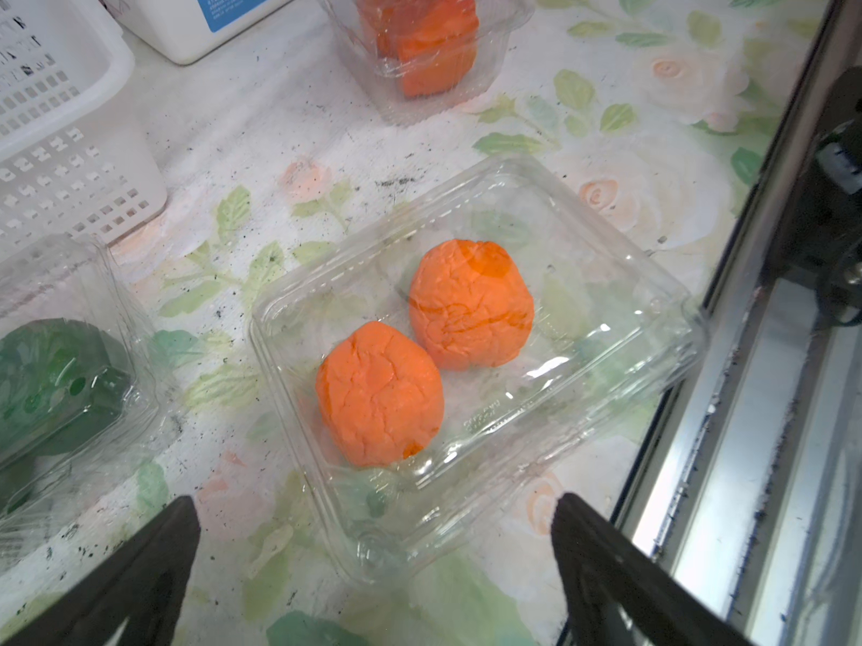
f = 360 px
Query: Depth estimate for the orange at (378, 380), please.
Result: Around 0.172 metres.
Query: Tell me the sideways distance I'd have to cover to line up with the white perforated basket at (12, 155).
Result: Something like 0.190 metres to the left.
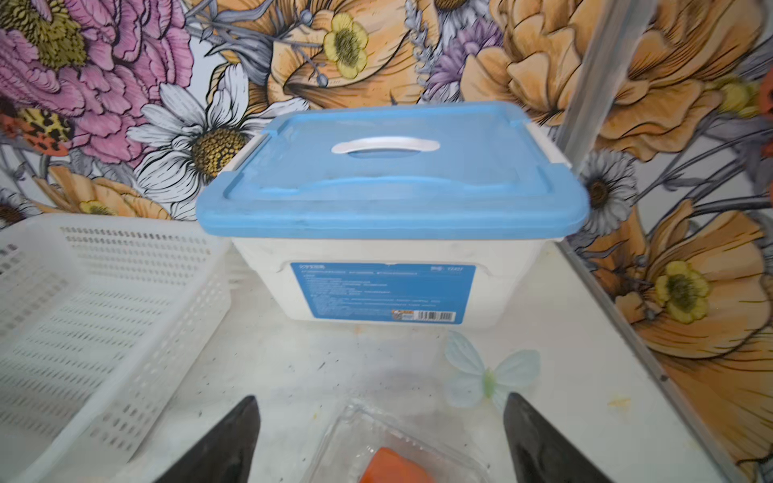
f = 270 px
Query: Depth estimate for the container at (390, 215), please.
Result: Around 0.222 metres.
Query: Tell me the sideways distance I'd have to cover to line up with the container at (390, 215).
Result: Something like 0.007 metres to the right.
